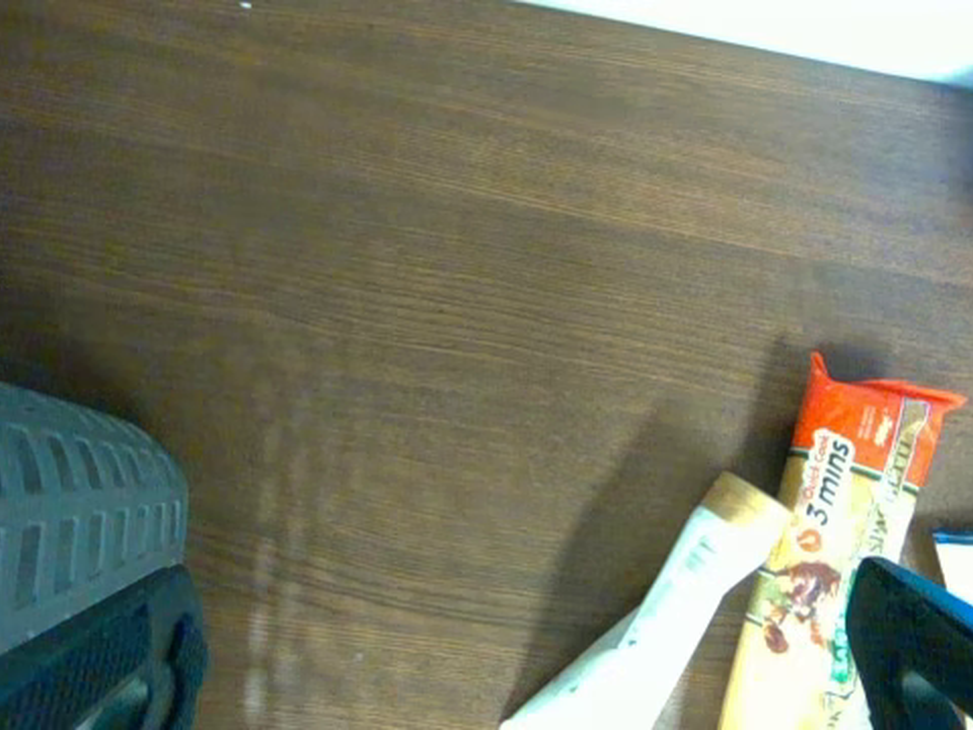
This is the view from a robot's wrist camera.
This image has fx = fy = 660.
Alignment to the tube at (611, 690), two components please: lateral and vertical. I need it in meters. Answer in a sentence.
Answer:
The move is 0.05 metres right and 0.28 metres down.
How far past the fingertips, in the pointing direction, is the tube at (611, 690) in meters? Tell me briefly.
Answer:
0.20 metres.
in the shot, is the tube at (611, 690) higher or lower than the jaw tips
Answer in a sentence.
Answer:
In the shot, the tube at (611, 690) appears lower than the jaw tips.
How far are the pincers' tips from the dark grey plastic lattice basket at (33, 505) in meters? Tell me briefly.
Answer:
0.23 metres from the fingertips.
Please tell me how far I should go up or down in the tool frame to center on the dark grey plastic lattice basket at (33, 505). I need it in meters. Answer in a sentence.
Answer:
The TCP, moving up or down in the tool frame to center on the dark grey plastic lattice basket at (33, 505), needs to go 0.08 metres down.
